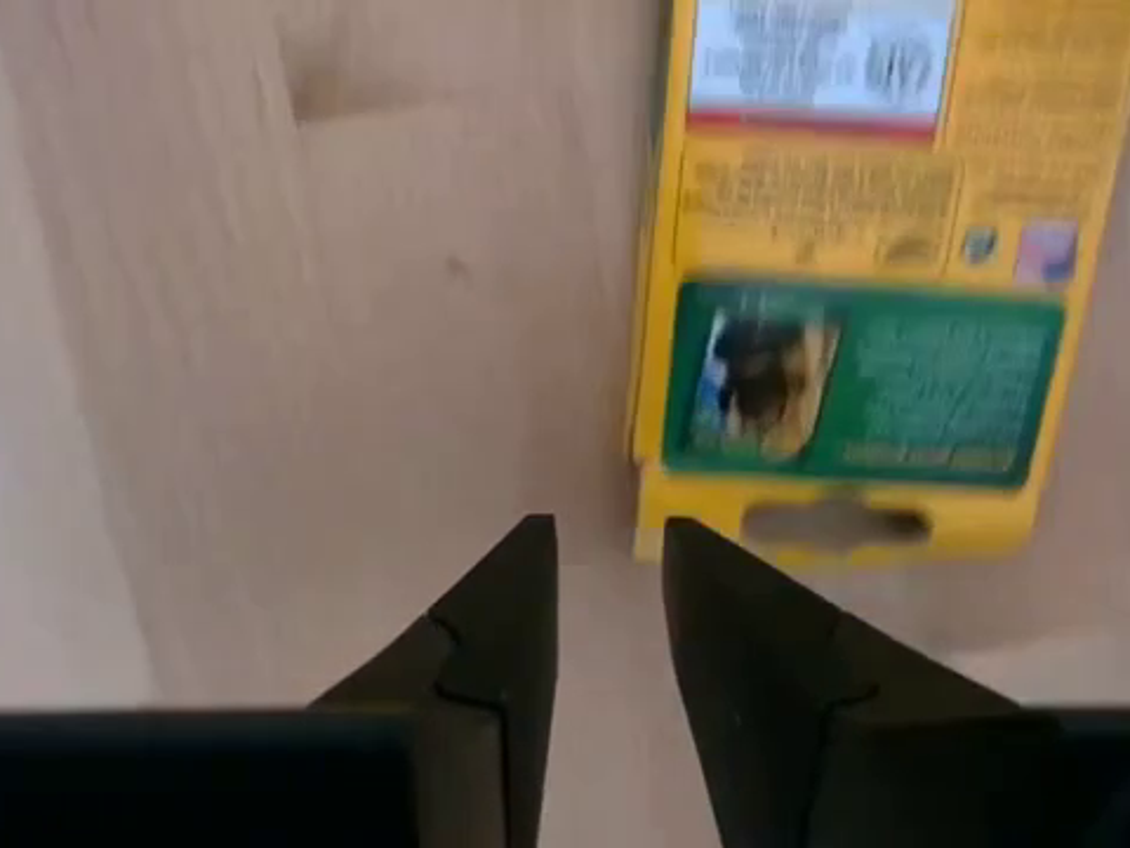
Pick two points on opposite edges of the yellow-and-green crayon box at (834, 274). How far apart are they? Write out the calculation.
Actual size: about 7.0 cm
Edges: (642, 261), (1088, 292)
Apparent size = sqrt((1088 - 642)^2 + (292 - 261)^2) = 447 px
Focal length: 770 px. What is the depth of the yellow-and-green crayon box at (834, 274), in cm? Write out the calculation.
Distance from the camera = focal length * actual size / apparent size = 770 * 7.0 / 447 = 12.1 cm
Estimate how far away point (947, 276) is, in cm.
11.8
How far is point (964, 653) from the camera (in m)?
0.14
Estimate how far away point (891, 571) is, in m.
0.14
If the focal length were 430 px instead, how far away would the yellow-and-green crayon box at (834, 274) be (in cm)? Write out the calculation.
Distance from the camera = focal length * actual size / apparent size = 430 * 7.0 / 447 = 6.7 cm
